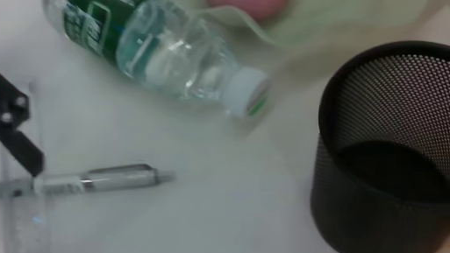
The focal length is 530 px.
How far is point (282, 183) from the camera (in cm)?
33.8
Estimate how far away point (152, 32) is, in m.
0.343
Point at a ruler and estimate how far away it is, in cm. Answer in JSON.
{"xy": [27, 238], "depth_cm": 35.1}
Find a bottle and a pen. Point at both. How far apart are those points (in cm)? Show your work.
Bottle: pixel (166, 48), depth ≈ 34.2 cm
Pen: pixel (135, 175), depth ≈ 35.0 cm
Difference across the image ≈ 8.5 cm
Depth difference = 35.0 − 34.2 = 0.8 cm
Straight-line distance = √(difference across the image² + depth difference²) = √(8.5² + 0.8²) = 8.5 cm
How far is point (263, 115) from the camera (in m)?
0.364
